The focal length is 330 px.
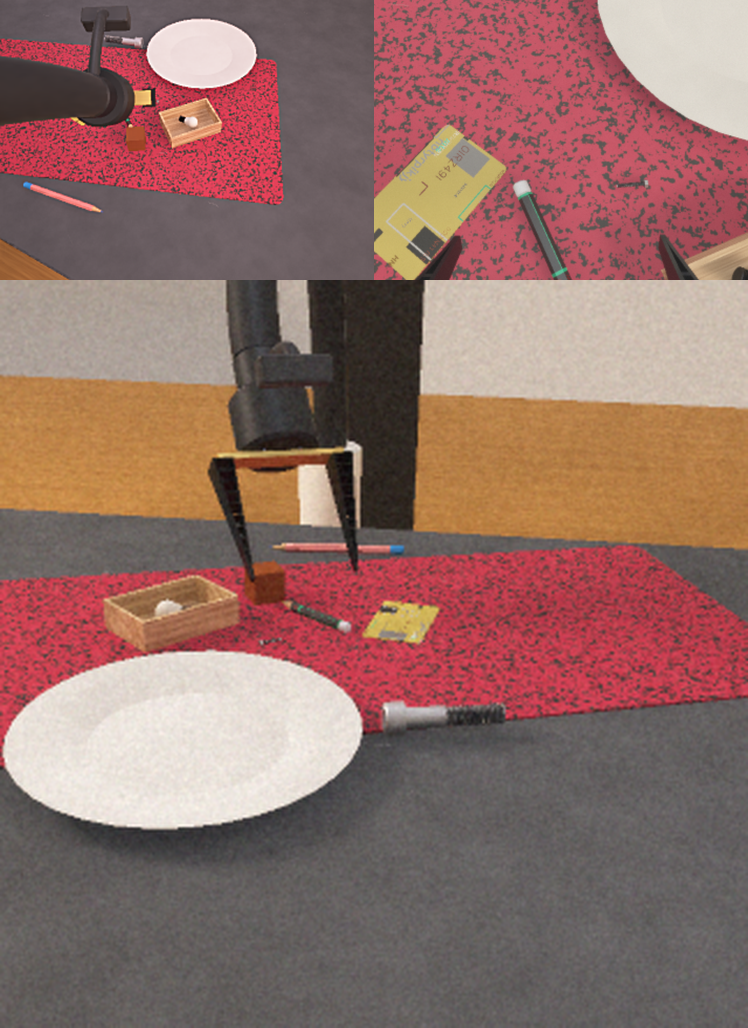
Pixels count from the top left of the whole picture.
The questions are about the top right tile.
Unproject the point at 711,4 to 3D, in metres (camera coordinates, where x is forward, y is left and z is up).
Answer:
(0.257, -0.120, 0.108)

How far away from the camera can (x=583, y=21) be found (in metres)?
0.258

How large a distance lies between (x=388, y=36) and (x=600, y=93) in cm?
16.6

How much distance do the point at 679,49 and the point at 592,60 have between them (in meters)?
0.064

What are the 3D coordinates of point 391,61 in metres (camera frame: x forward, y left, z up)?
(0.248, 0.124, 0.058)

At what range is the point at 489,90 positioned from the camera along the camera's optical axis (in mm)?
237

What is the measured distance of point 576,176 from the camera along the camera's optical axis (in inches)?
8.35

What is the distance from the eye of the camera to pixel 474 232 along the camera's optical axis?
0.201 metres

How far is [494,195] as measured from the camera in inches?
8.22

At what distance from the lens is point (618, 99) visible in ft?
0.762

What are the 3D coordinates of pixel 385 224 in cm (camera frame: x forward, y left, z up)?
(20.3, 10.6, -5.2)

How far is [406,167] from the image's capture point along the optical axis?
216mm

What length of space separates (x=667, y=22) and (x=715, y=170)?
0.120m

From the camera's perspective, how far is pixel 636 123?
0.225 meters

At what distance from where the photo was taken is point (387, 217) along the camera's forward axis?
20.5 centimetres
